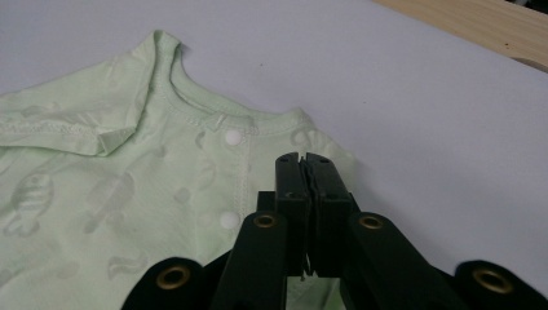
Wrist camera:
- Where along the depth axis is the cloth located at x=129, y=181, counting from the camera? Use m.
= 0.143
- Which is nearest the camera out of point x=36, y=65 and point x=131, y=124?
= point x=131, y=124
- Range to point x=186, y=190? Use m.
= 0.143
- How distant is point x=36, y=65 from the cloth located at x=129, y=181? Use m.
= 0.139
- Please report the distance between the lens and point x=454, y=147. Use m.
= 0.152
